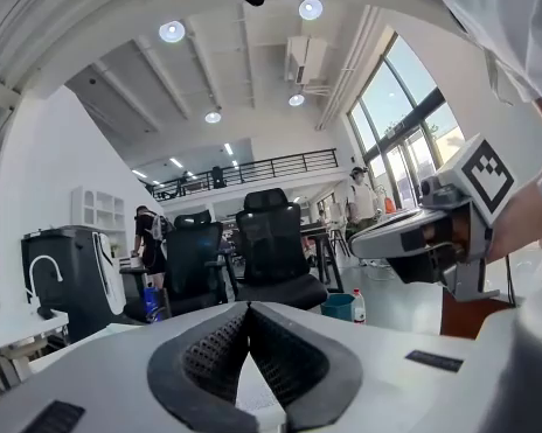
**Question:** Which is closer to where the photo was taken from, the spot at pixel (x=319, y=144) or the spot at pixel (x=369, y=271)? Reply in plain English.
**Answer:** Looking at the spot at pixel (x=319, y=144) and the spot at pixel (x=369, y=271), the camera sits closer to the spot at pixel (x=369, y=271).

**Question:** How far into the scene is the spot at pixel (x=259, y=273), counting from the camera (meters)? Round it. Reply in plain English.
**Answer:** From where the picture was taken, the spot at pixel (x=259, y=273) is about 1.3 metres away.

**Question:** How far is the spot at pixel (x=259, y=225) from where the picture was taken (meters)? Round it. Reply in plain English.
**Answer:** The estimated depth of the spot at pixel (x=259, y=225) from the camera is 1.4 metres.

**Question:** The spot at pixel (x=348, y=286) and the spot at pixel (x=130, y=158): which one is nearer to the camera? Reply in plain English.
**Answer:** Looking at the spot at pixel (x=348, y=286) and the spot at pixel (x=130, y=158), what sits nearer the lens is the spot at pixel (x=348, y=286).

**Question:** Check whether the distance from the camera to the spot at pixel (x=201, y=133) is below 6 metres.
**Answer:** yes

